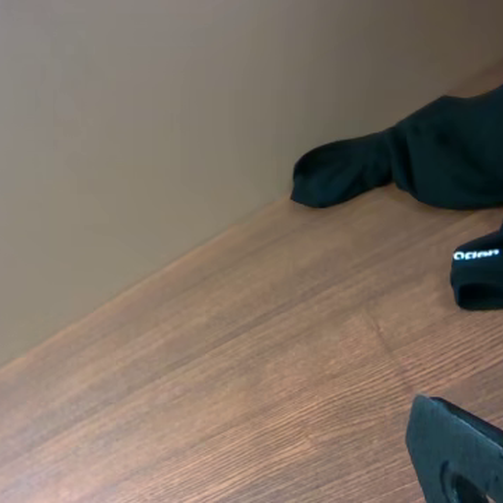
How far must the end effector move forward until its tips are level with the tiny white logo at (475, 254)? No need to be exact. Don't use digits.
Twenty-one centimetres.
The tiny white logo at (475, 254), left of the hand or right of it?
Right.
